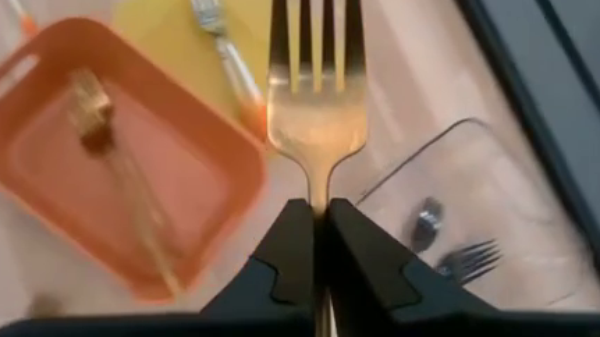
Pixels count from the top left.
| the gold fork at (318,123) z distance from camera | 10.9 cm |
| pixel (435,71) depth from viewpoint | 51.3 cm |
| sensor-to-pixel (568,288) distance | 50.1 cm |
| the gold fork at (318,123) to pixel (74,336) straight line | 8.1 cm |
